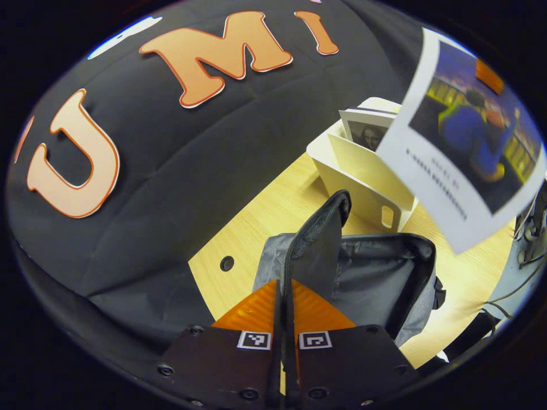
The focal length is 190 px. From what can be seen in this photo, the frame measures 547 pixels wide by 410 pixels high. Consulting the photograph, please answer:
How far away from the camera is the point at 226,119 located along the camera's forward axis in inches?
16.38

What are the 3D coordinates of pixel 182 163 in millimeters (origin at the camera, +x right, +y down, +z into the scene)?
(-237, -122, 418)

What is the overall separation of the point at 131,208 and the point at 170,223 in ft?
0.458

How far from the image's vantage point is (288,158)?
63.5 centimetres

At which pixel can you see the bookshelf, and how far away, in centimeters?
[366, 171], 39.0 centimeters

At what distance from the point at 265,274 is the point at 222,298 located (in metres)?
0.193

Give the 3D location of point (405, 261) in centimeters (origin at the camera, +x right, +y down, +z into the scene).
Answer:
(28.3, 13.5, 29.6)

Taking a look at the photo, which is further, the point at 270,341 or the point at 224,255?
the point at 224,255

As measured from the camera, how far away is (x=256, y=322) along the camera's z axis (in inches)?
3.18

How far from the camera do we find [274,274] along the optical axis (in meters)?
0.406

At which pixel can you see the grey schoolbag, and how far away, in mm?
[371,279], 315 mm

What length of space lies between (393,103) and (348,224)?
45.0cm

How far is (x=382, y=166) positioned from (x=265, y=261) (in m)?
0.377

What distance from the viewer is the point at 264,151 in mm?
555

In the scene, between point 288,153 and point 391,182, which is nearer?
point 391,182

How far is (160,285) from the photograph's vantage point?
0.577 metres

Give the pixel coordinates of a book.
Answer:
(462, 142)

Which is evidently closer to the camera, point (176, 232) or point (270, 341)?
point (270, 341)

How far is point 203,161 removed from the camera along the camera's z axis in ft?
1.491

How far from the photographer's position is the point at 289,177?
635 mm
